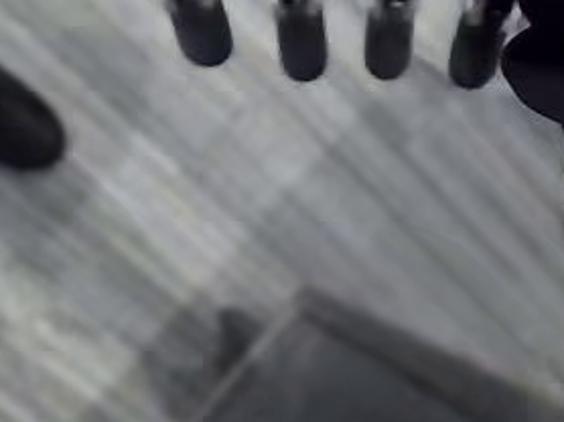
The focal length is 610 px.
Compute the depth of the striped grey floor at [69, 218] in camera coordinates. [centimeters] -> 59.8 cm
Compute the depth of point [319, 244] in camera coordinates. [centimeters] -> 67.0 cm
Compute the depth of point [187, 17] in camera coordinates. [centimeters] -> 16.5 cm
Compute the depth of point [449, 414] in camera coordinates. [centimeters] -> 20.2 cm
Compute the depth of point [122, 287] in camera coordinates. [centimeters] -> 61.4 cm
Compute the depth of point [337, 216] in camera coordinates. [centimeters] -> 67.5 cm
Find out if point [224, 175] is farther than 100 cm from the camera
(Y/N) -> N
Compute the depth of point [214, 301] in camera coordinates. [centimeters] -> 64.0 cm
